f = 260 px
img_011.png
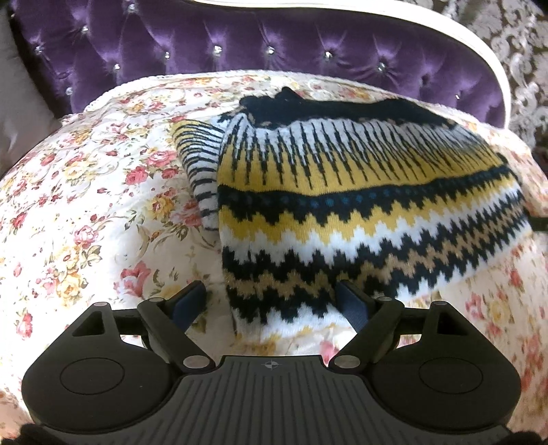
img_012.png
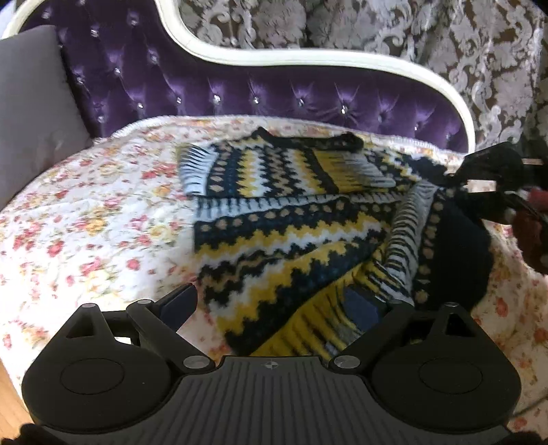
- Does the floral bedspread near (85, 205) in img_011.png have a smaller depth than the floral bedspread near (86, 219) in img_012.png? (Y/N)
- Y
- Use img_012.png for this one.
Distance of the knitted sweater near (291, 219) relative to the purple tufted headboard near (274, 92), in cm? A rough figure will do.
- approximately 38 cm
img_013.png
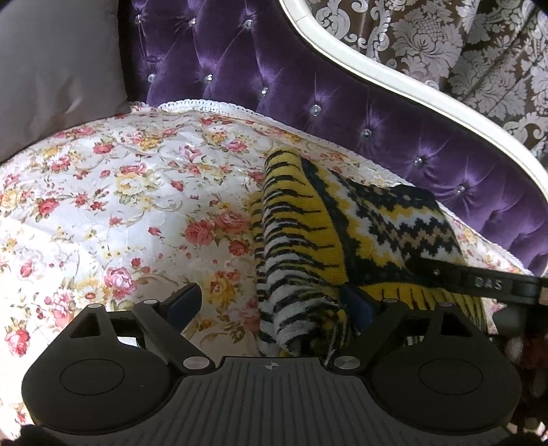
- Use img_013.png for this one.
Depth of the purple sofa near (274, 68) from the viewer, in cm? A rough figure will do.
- approximately 36 cm
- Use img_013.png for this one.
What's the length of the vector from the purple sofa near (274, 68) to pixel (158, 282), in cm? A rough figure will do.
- approximately 37 cm
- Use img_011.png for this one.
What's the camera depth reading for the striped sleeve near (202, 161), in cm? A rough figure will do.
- approximately 18 cm
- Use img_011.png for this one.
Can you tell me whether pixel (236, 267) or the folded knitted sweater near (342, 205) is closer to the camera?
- pixel (236, 267)
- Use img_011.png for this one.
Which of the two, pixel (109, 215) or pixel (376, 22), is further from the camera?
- pixel (376, 22)
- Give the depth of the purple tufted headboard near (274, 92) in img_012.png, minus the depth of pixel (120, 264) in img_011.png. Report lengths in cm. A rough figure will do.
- 35 cm
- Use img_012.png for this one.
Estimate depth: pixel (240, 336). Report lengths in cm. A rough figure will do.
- approximately 17 cm
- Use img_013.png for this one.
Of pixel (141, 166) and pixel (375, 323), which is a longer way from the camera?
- pixel (141, 166)
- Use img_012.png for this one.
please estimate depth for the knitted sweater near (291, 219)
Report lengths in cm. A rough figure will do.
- approximately 26 cm
